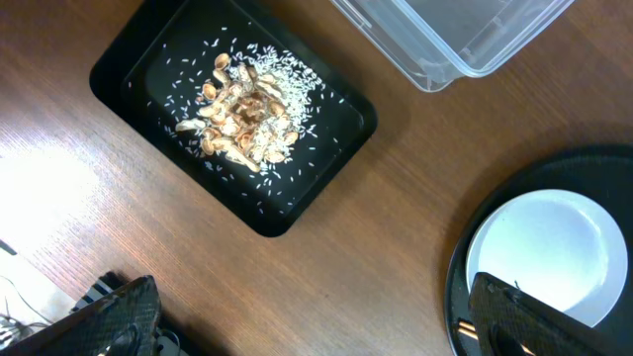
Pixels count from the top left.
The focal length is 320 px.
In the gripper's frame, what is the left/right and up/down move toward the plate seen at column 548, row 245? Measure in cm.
The gripper should go 28.0 cm right and 17.0 cm down.
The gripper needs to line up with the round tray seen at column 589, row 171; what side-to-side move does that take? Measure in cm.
It's 32.3 cm right.
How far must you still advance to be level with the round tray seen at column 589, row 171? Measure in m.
Roughly 0.273 m ahead of the tips.
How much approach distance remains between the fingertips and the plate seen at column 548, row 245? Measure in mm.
241 mm forward.
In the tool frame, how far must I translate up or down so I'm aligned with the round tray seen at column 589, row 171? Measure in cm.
Shift 8.6 cm down.
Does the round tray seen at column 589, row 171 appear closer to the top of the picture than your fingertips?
Yes.
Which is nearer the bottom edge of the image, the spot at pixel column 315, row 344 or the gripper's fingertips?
The spot at pixel column 315, row 344 is closer to the bottom edge than the gripper's fingertips.
